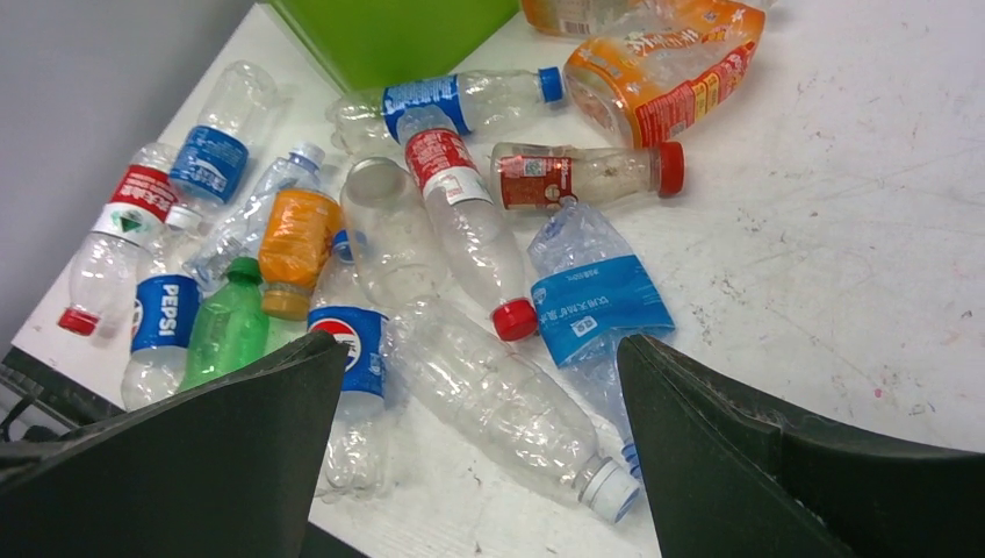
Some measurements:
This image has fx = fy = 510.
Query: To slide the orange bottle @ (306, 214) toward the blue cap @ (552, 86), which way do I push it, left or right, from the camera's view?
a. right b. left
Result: a
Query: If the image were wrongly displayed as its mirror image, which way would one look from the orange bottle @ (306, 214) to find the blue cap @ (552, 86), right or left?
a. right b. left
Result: b
